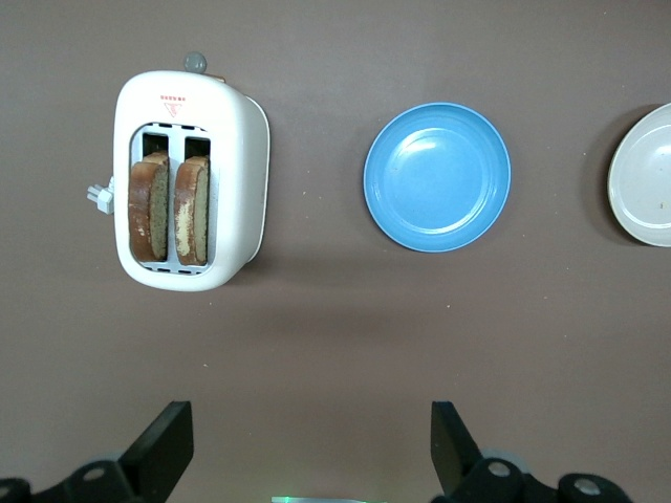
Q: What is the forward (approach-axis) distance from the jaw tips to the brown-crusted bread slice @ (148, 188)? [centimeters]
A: Approx. 21.1 cm.
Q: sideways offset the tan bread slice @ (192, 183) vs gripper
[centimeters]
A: Left 12.2 cm.
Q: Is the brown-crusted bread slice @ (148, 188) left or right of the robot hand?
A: Left.
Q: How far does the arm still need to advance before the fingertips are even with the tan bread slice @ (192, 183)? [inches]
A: Approx. 8.3 in.
